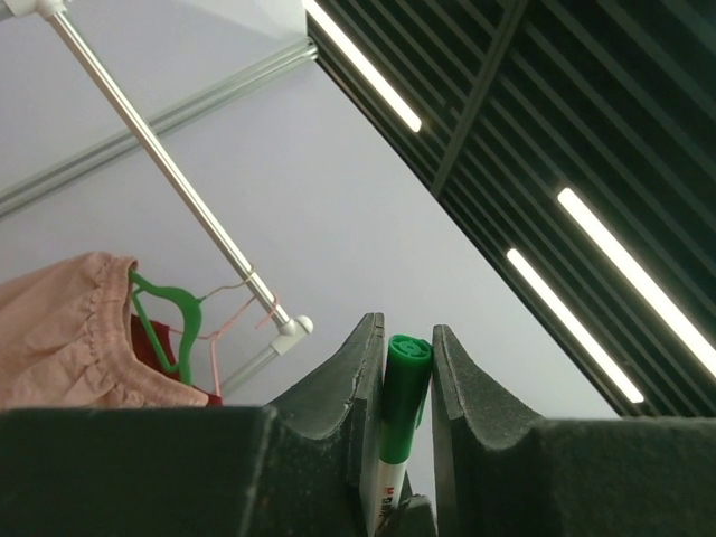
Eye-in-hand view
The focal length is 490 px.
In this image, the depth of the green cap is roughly 130mm.
